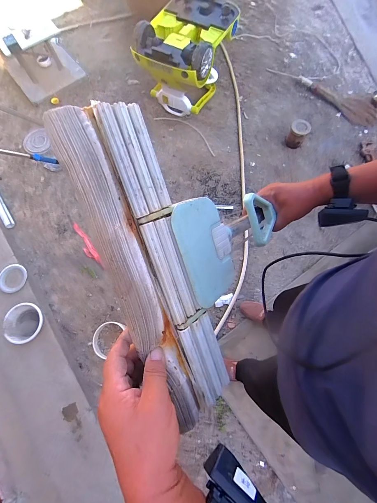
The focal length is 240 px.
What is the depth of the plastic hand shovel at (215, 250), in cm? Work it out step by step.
Endpoints: (206, 197), (206, 309)
Real size ~ 17.7 cm
Size in the image = 309 - 197 = 112 px
Distance = focal length * real size / size in the image = 240 * 17.7 / 112 = 37.9 cm
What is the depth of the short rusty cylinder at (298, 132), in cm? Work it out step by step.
Endpoints: (304, 120), (290, 148)
Real size ~ 21.1 cm
Size in the image = sqrt((304 - 290)**2 + (148 - 120)**2) = 31 px
Distance = focal length * real size / size in the image = 240 * 21.1 / 31 = 163.4 cm
